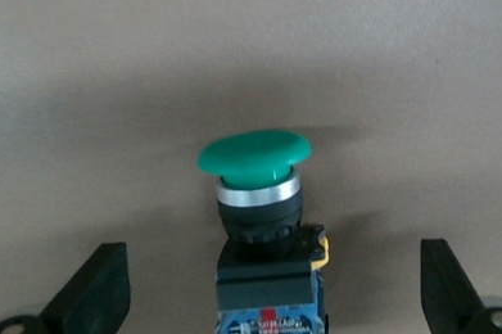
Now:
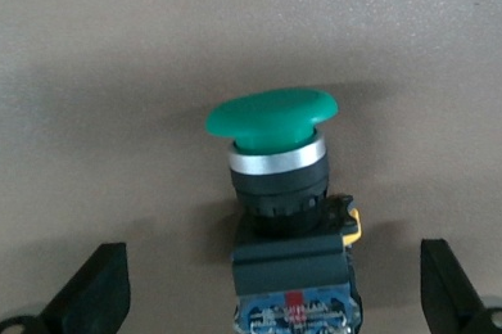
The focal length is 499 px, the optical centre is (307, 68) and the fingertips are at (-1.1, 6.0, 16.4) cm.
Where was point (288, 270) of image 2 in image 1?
[263, 290]
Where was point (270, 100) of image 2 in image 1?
[253, 142]
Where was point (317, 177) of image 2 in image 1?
[292, 210]
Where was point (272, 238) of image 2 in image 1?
[251, 261]
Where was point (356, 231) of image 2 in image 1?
[323, 258]
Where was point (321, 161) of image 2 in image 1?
[295, 196]
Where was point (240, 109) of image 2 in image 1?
[227, 150]
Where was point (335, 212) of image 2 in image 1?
[307, 240]
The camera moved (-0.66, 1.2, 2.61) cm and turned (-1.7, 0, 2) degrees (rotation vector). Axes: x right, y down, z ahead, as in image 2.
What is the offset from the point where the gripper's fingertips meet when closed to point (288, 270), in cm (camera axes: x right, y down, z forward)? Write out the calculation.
Match in image 1: (263, 290)
Lens distortion: small
Without the rotation = (263, 290) rotated by (1.7, 0, -2) degrees = (271, 274)
Disparity in x = 271 − 288 = -17 px
Pixels from centre = 271 − 307 = -36 px
Depth = (focal length × move right − pixels from centre × move ahead) / disparity = (499 × (-0.66) − (-36) × 2.61) / (-17) = (-329.34 − (-93.96)) / (-17) = -235.38 / (-17) = 13.8 cm
Right of the camera = (x − centre x) × depth / focal length = (288 − 307) × 13.8 / 499 = -0.5 cm
Down from the camera = (y − centre y) × depth / focal length = (270 − 68) × 13.8 / 499 = 5.6 cm
Offset = (right, down, depth) − fingertips = (-0.5, 5.6, 13.8) − (-1.1, 6.0, 16.4) = (0.6, -0.4, -2.6) cm
Between the fingers? maybe
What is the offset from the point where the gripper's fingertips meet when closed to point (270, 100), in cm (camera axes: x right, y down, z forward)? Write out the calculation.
Match in image 1: (253, 142)
Lens distortion: small
Without the rotation = (253, 142) rotated by (1.7, 0, -2) degrees = (256, 129)
Disparity in y = 129 − 100 = 29 px
Pixels from centre = 129 − 68 = 61 px
Depth = (focal length × move down − pixels from centre × move ahead) / disparity = (499 × 1.2 − 61 × 2.61) / 29 = (598.8 − 159.21) / 29 = 439.59 / 29 = 15.2 cm
Right of the camera = (x − centre x) × depth / focal length = (270 − 307) × 15.2 / 499 = -1.1 cm
Down from the camera = (y − centre y) × depth / focal length = (100 − 68) × 15.2 / 499 = 1.0 cm
Offset = (right, down, depth) − fingertips = (-1.1, 1.0, 15.2) − (-1.1, 6.0, 16.4) = (0.0, -5.0, -1.2) cm
Between the fingers? no
